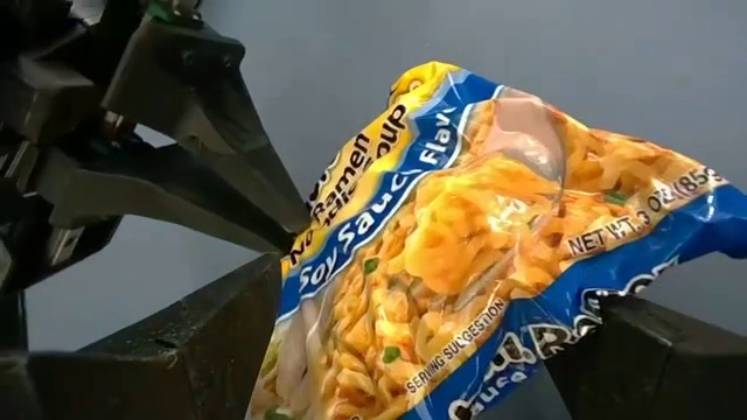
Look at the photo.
Would lining up on the crinkly bag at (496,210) mean heading right? Reply YES or NO.
YES.
Operator here: in the gripper camera, should I jog up or down to aim at the crinkly bag?
Up.
In this picture, how far from the camera is the crinkly bag?
9.2 cm.
